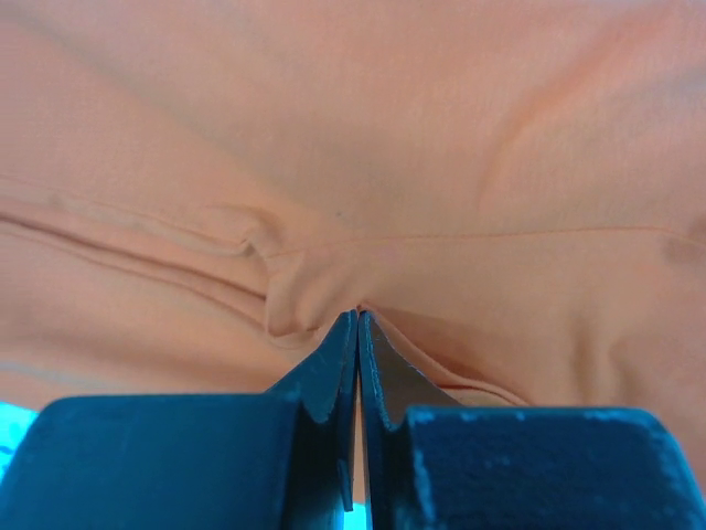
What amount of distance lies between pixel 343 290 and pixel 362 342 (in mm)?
60

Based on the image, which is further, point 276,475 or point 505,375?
point 505,375

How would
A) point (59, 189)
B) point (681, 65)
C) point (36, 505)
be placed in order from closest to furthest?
point (36, 505) → point (681, 65) → point (59, 189)

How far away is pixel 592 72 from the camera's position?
0.491 feet

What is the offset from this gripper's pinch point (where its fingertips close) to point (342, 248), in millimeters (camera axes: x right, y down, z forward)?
(-6, -27, 19)

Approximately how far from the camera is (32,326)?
0.692 ft

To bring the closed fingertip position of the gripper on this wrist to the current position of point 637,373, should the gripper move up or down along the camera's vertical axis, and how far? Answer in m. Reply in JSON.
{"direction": "down", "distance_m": 0.020}

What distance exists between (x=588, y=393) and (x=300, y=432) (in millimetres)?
162

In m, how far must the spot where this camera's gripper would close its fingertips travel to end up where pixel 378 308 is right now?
0.023

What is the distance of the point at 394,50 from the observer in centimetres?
15.8

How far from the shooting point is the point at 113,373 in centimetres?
20.8

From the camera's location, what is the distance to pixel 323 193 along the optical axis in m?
0.168

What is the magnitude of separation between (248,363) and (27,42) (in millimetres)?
163

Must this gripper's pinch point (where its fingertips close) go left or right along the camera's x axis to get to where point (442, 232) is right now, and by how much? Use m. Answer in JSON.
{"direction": "right", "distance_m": 0.031}

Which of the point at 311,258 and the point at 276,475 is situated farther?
the point at 311,258

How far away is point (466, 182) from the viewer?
157mm

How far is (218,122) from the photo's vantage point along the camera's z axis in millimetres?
173

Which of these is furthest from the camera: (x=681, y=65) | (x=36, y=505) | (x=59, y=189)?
(x=59, y=189)

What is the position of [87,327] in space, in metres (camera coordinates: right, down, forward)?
(-0.131, 0.027, 0.206)

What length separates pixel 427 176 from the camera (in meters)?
0.160

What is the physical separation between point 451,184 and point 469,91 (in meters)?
0.035

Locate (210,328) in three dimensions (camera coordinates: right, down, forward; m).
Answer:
(-0.068, 0.025, 0.195)

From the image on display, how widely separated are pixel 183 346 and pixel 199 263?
4.1 centimetres

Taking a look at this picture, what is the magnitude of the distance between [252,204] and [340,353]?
0.316 ft

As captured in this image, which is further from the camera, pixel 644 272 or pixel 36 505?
pixel 644 272

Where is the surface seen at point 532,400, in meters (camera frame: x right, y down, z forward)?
(0.068, 0.051, 0.171)

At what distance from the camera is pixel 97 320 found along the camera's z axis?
20.4 centimetres
